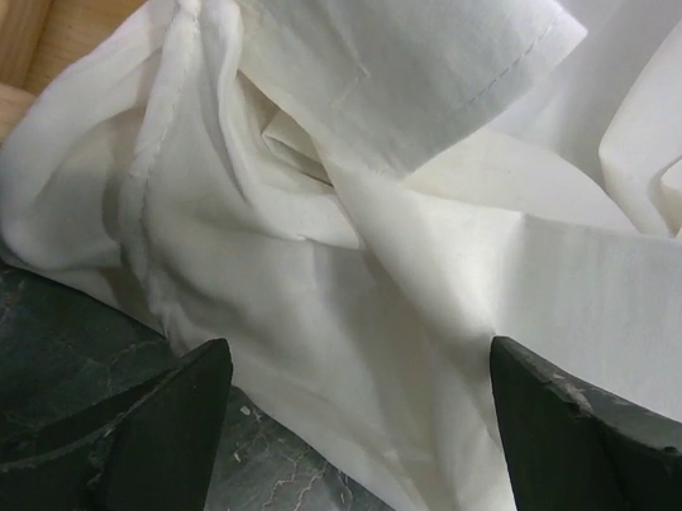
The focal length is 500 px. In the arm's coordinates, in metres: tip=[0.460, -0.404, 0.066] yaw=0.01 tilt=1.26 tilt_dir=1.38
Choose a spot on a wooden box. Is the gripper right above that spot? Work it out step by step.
Wooden box: pixel (19, 32)
Spot straight below the gripper: (358, 348)
Offset right in the image ≈ -0.100 m
Offset up in the image ≈ 0.077 m
Image right, in the arm's axes = (cos(yaw), sin(yaw)) = (cos(0.01), sin(0.01)) = (1.000, 0.010)
Image up, in the arm's axes = (-sin(yaw), cos(yaw)) = (-0.010, 1.000)
Move = offset right × image right + offset up × image up = -0.100 × (1.000, 0.010) + 0.077 × (-0.010, 1.000) = (-0.101, 0.076) m
Target = tip + move = (0.460, -0.404) + (-0.101, 0.076) = (0.359, -0.328) m
Length of the move = √((-0.101)² + 0.076²) = 0.126 m
Lined up (within 0.02 m)? 0.126 ≥ 0.02, so no
